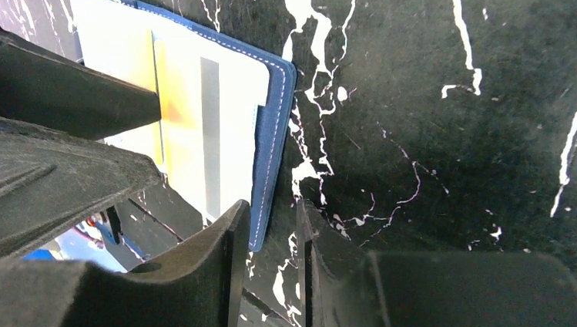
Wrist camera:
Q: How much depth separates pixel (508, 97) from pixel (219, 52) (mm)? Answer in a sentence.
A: My estimate is 57 mm.
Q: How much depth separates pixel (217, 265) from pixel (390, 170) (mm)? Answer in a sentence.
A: My estimate is 30 mm.
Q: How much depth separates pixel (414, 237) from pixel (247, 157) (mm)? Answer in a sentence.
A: My estimate is 35 mm.
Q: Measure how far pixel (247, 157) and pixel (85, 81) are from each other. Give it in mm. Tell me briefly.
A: About 91 mm, straight-line.
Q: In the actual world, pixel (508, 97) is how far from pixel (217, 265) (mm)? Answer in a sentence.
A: The distance is about 88 mm.
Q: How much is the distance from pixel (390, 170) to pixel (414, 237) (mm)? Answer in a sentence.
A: My estimate is 27 mm.
